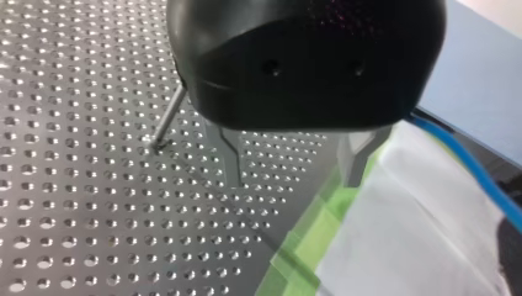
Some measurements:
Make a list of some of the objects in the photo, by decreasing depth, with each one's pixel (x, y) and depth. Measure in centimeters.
- white cloth: [419, 223]; 52.1 cm
- green tape: [291, 273]; 34.7 cm
- metal rod: [180, 93]; 30.2 cm

